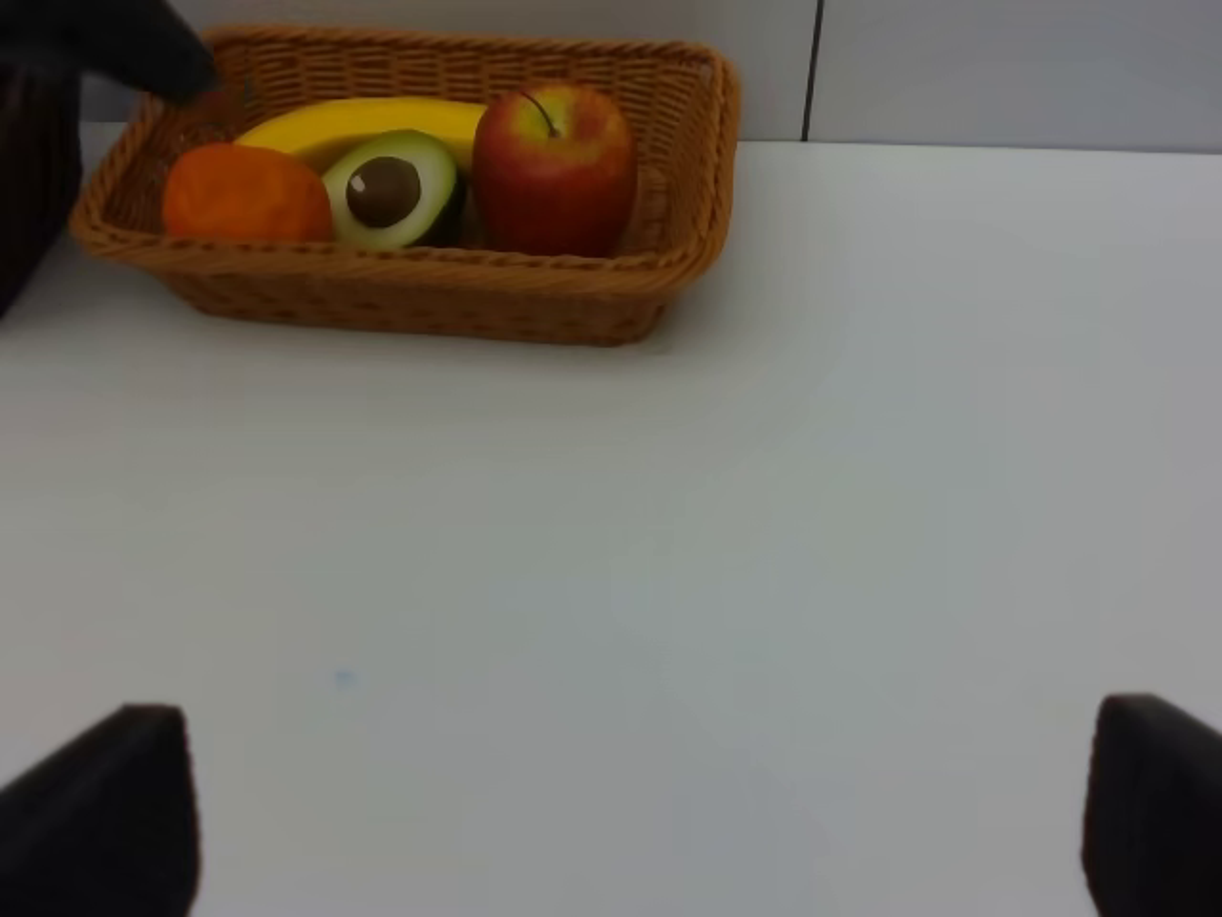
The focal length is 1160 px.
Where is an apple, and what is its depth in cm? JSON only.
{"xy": [554, 161], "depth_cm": 54.2}
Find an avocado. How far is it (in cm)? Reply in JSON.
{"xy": [396, 191], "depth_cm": 57.3}
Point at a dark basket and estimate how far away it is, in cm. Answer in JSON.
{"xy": [41, 104], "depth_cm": 55.3}
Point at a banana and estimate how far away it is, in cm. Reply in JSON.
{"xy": [319, 132], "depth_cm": 60.2}
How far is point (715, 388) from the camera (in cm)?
55.6
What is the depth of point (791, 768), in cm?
42.4
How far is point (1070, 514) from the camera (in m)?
0.509
